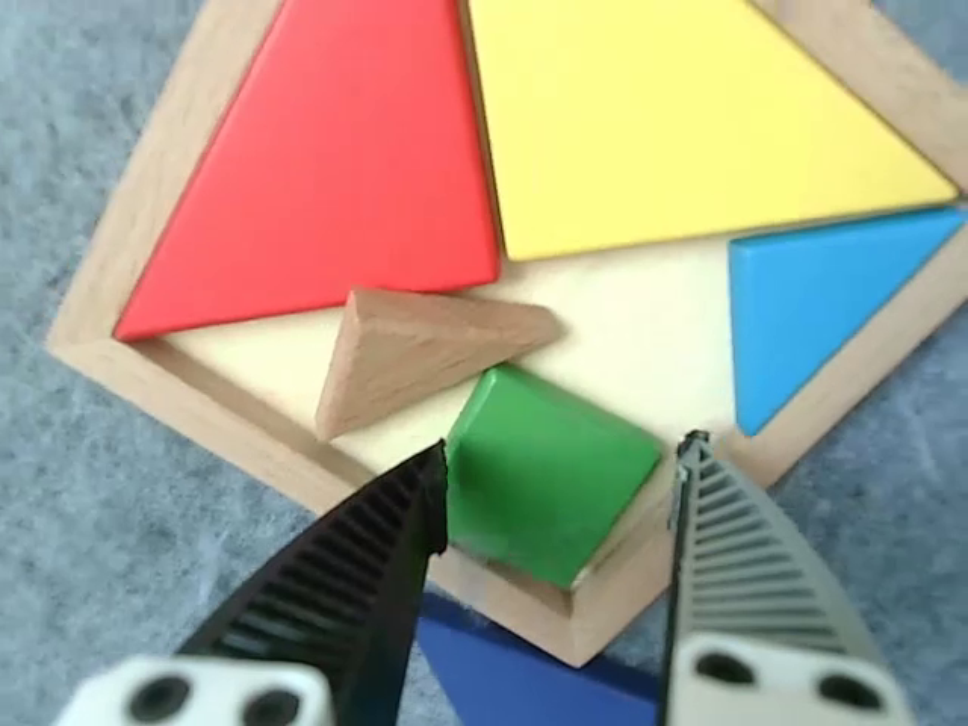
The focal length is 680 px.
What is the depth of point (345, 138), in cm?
10.4
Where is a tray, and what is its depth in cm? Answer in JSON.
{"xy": [114, 345], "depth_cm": 12.1}
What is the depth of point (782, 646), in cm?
7.7
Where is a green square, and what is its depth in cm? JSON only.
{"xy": [537, 484], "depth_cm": 12.8}
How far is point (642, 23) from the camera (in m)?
0.095
